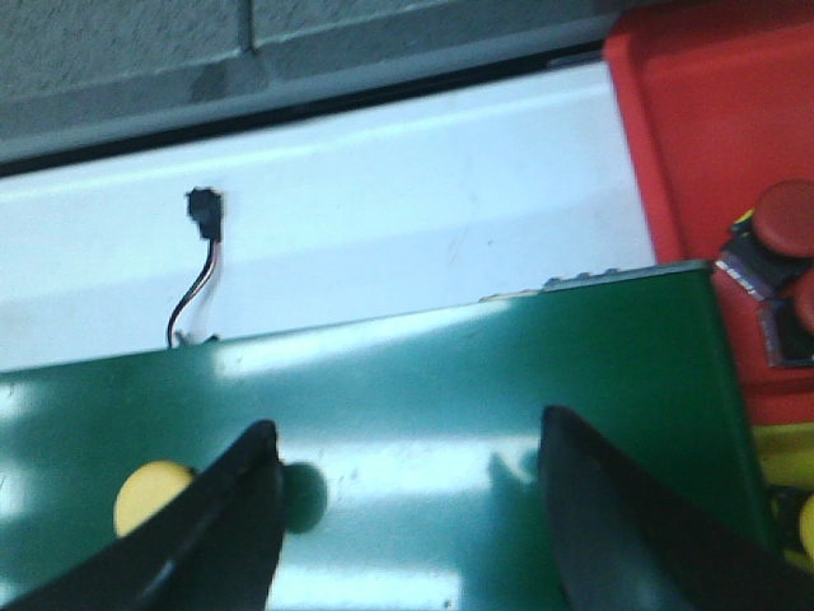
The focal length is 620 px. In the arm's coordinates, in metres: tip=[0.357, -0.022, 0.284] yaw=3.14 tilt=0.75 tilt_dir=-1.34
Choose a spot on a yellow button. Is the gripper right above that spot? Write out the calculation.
Yellow button: pixel (168, 483)
Where the gripper would land: (505, 501)
Error right in the picture ~ -0.140 m
Error up in the picture ~ 0.011 m
Picture right, in the arm's axes = (cos(yaw), sin(yaw)) = (cos(3.14), sin(3.14)) = (-1.000, 0.002)
Picture up, in the arm's axes = (-sin(yaw), cos(yaw)) = (-0.002, -1.000)
Move = error right * picture right + error up * picture up = -0.140 * (-1.000, 0.002) + 0.011 * (-0.002, -1.000) = (0.140, -0.011) m
Target = tip + move = (0.357, -0.022) + (0.140, -0.011) = (0.497, -0.033) m
Length of the move = sqrt(0.140**2 + (-0.011)**2) = 0.140 m
Lined up (within 0.02 m)? 0.140 >= 0.02, so no
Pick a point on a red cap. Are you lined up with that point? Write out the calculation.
Red cap: pixel (784, 210)
Where the gripper would land: (505, 501)
Error right in the picture ~ 0.136 m
Error up in the picture ~ 0.121 m
Picture right, in the arm's axes = (cos(yaw), sin(yaw)) = (cos(3.14), sin(3.14)) = (-1.000, 0.002)
Picture up, in the arm's axes = (-sin(yaw), cos(yaw)) = (-0.002, -1.000)
Move = error right * picture right + error up * picture up = 0.136 * (-1.000, 0.002) + 0.121 * (-0.002, -1.000) = (-0.136, -0.121) m
Target = tip + move = (0.357, -0.022) + (-0.136, -0.121) = (0.221, -0.143) m
Length of the move = sqrt((-0.136)**2 + (-0.121)**2) = 0.182 m
Lined up (within 0.02 m)? 0.182 >= 0.02, so no
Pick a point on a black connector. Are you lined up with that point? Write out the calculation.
Black connector: pixel (205, 209)
Where the gripper would land: (505, 501)
Error right in the picture ~ -0.197 m
Error up in the picture ~ 0.202 m
Picture right, in the arm's axes = (cos(yaw), sin(yaw)) = (cos(3.14), sin(3.14)) = (-1.000, 0.002)
Picture up, in the arm's axes = (-sin(yaw), cos(yaw)) = (-0.002, -1.000)
Move = error right * picture right + error up * picture up = -0.197 * (-1.000, 0.002) + 0.202 * (-0.002, -1.000) = (0.197, -0.202) m
Target = tip + move = (0.357, -0.022) + (0.197, -0.202) = (0.554, -0.224) m
Length of the move = sqrt(0.197**2 + (-0.202)**2) = 0.282 m
Lined up (within 0.02 m)? 0.282 >= 0.02, so no
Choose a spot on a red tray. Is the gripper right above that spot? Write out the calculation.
Red tray: pixel (714, 77)
Where the gripper would land: (505, 501)
Error right in the picture ~ 0.143 m
Error up in the picture ~ 0.247 m
Picture right, in the arm's axes = (cos(yaw), sin(yaw)) = (cos(3.14), sin(3.14)) = (-1.000, 0.002)
Picture up, in the arm's axes = (-sin(yaw), cos(yaw)) = (-0.002, -1.000)
Move = error right * picture right + error up * picture up = 0.143 * (-1.000, 0.002) + 0.247 * (-0.002, -1.000) = (-0.143, -0.247) m
Target = tip + move = (0.357, -0.022) + (-0.143, -0.247) = (0.214, -0.269) m
Length of the move = sqrt((-0.143)**2 + (-0.247)**2) = 0.285 m
Lined up (within 0.02 m)? 0.285 >= 0.02, so no
